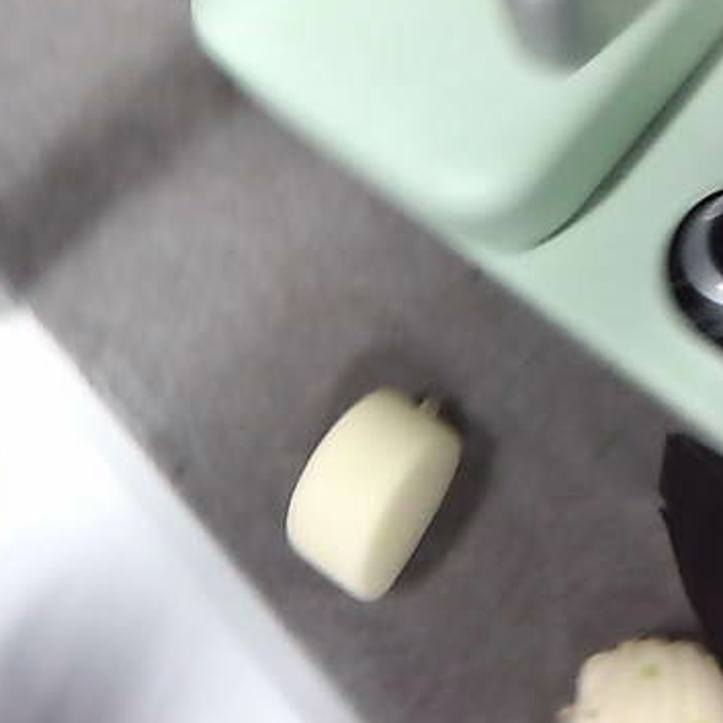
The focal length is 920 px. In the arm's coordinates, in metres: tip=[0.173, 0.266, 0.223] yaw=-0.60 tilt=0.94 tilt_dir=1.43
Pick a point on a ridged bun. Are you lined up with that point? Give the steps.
Ridged bun: pixel (654, 699)
Spot straight below the gripper: (659, 591)
Gap right in the image ≈ 0.000 m
Gap up in the image ≈ -0.029 m
Image right, in the arm's axes = (cos(yaw), sin(yaw)) = (cos(-0.60), sin(-0.60)) = (0.825, -0.565)
Image up, in the arm's axes = (-sin(yaw), cos(yaw)) = (0.565, 0.825)
Move = gap right × image right + gap up × image up = 0.000 × (0.825, -0.565) + (-0.029) × (0.565, 0.825) = (-0.016, -0.024) m
New position = tip + move = (0.173, 0.266) + (-0.016, -0.024) = (0.157, 0.242) m
Length of the move = √((-0.016)² + (-0.024)²) = 0.029 m
Lined up (within 0.02 m)? 0.029 ≥ 0.02, so no
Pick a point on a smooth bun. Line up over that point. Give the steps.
Smooth bun: pixel (371, 492)
Spot straight below the gripper: (659, 591)
Gap right in the image ≈ -0.074 m
Gap up in the image ≈ 0.028 m
Image right, in the arm's axes = (cos(yaw), sin(yaw)) = (cos(-0.60), sin(-0.60)) = (0.825, -0.565)
Image up, in the arm's axes = (-sin(yaw), cos(yaw)) = (0.565, 0.825)
Move = gap right × image right + gap up × image up = -0.074 × (0.825, -0.565) + 0.028 × (0.565, 0.825) = (-0.045, 0.065) m
New position = tip + move = (0.173, 0.266) + (-0.045, 0.065) = (0.128, 0.331) m
Length of the move = √((-0.045)² + 0.065²) = 0.079 m
Lined up before moving (within 0.02 m)? 0.079 ≥ 0.02, so no
